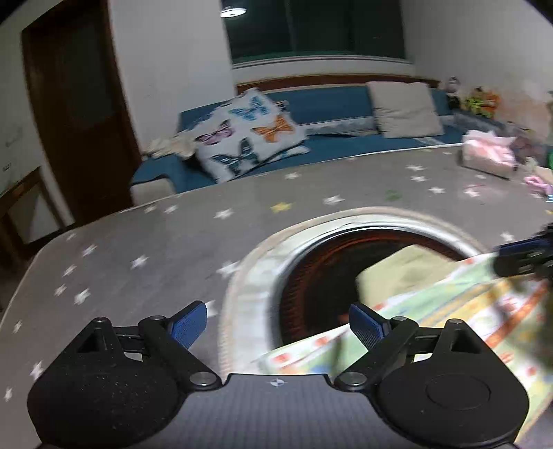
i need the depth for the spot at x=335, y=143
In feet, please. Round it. ~5 ft
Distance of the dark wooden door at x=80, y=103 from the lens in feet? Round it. ~4 ft
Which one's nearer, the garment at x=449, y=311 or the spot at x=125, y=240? The garment at x=449, y=311
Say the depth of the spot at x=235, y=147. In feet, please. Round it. ~4 ft
